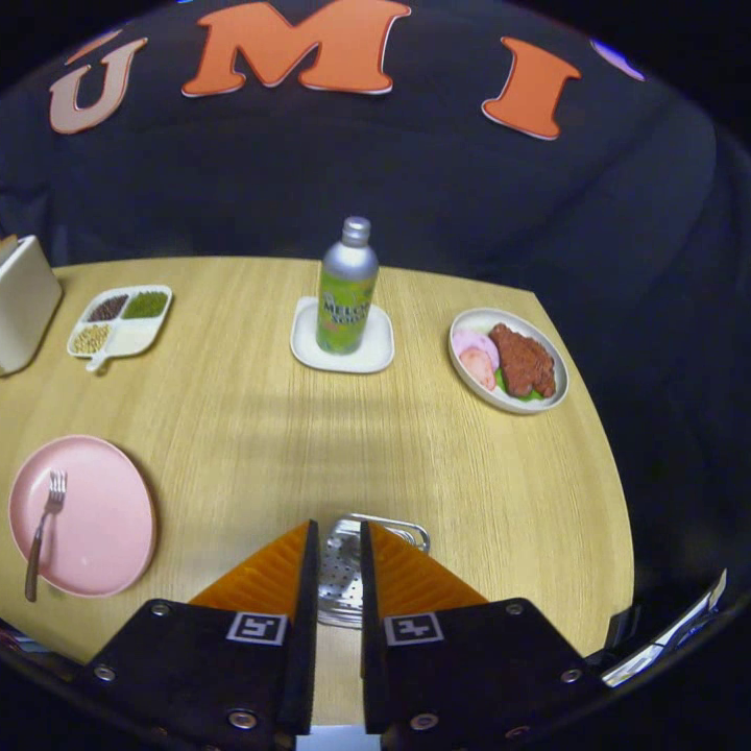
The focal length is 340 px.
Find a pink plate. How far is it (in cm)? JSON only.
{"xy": [96, 554], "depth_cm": 23.6}
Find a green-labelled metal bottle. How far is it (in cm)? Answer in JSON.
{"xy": [350, 267], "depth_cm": 31.4}
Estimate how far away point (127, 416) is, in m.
0.346
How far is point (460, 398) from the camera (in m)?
0.410
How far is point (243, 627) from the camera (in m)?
0.061
